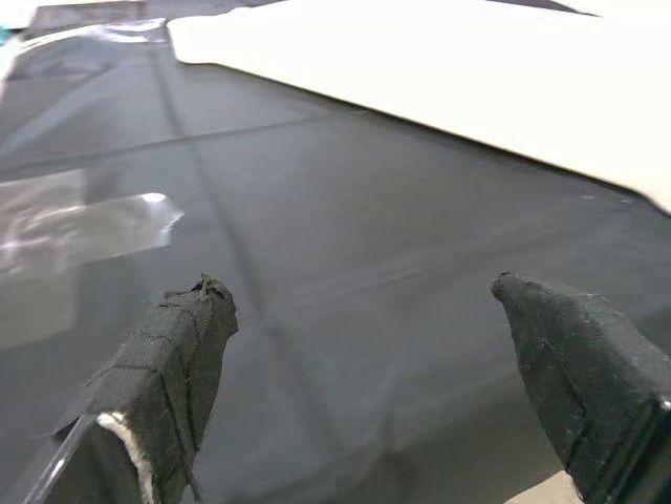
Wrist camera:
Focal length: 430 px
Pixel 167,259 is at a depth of 23.4 centimeters.
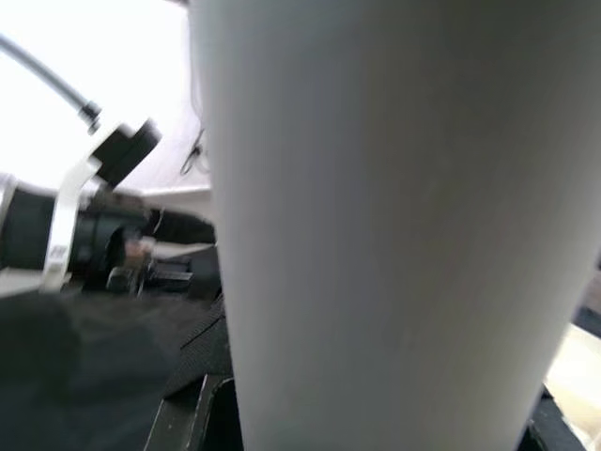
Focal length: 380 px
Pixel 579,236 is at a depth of 4.9 centimeters.
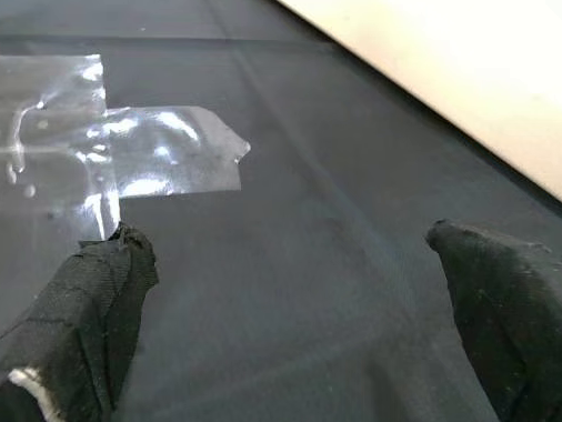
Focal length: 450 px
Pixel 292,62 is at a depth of 28.2 centimeters.
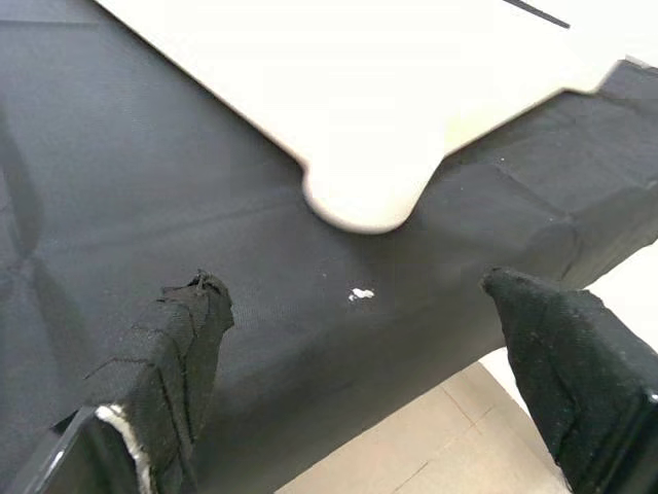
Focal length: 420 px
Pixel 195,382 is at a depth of 7.9 centimeters.
